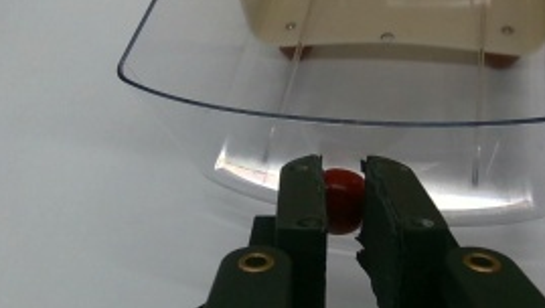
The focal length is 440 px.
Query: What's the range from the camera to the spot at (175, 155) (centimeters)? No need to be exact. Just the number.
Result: 20
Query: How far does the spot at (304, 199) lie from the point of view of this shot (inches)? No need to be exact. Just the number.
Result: 3
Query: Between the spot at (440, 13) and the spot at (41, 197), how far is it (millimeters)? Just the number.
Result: 196
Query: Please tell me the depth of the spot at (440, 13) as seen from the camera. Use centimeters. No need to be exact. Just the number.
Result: 20
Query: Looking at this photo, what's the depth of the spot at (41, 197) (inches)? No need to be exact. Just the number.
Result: 8
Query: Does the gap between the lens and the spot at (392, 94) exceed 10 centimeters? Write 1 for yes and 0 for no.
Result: 1
